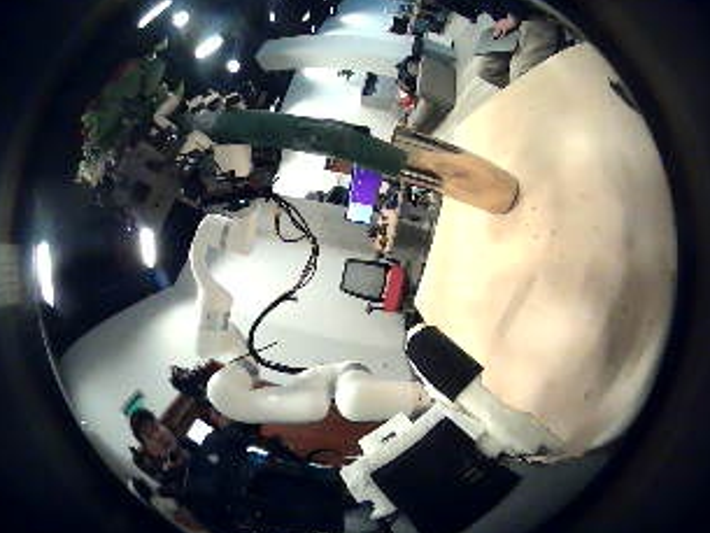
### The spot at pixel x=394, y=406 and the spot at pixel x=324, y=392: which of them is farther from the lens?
the spot at pixel x=324, y=392

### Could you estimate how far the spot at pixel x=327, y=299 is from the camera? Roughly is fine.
approximately 2421 millimeters

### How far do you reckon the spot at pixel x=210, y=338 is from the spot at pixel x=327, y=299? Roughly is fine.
approximately 2124 millimeters

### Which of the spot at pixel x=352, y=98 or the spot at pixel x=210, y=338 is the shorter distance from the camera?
the spot at pixel x=210, y=338

